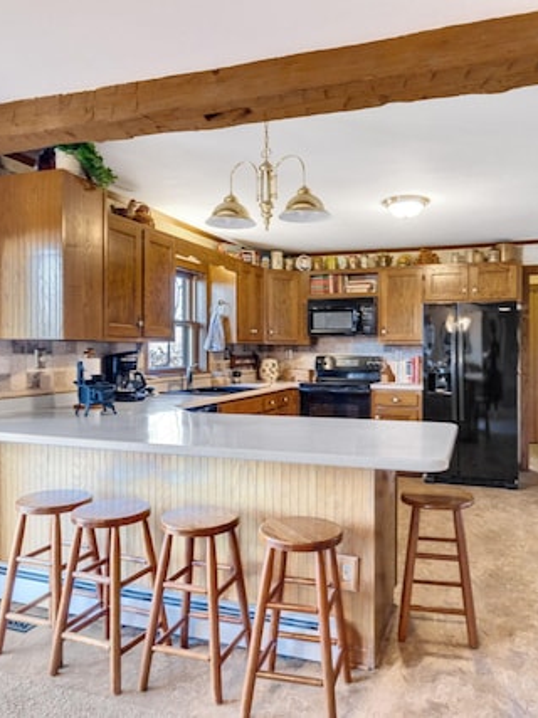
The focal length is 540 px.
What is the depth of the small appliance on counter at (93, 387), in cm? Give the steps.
Opposite edges: (83, 362), (83, 413)
Real size ≈ 27.7 cm
Apparent size = 413 - 362 = 51 px
Depth = focal length × real size / apparent size = 540 × 27.7 / 51 = 293.3 cm
